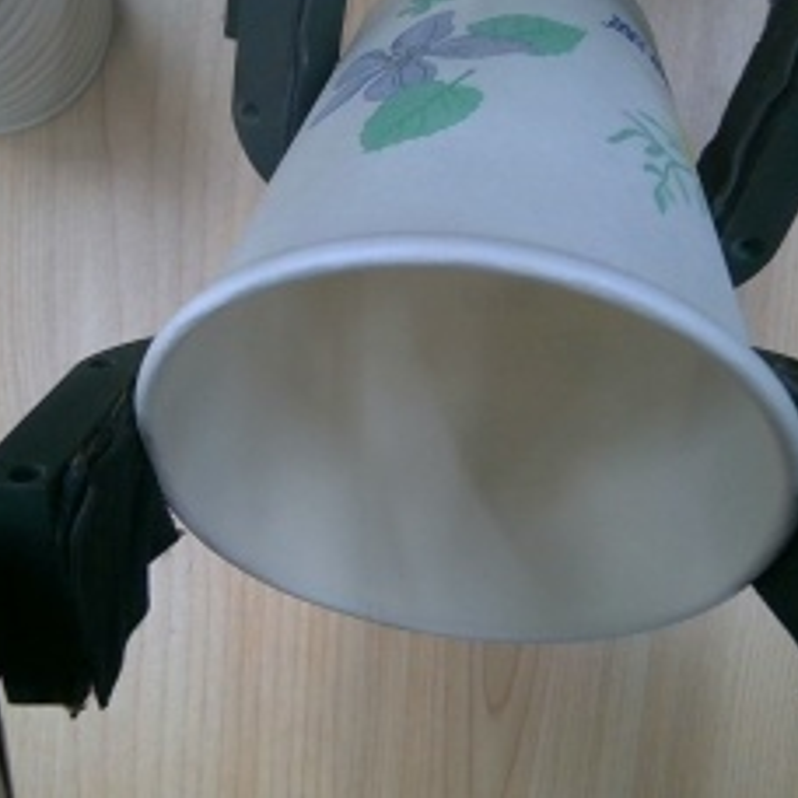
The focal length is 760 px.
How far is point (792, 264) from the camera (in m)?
0.225
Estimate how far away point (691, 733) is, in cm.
23.7
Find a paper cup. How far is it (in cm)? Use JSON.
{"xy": [474, 432], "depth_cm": 11.0}
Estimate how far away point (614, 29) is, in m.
0.091
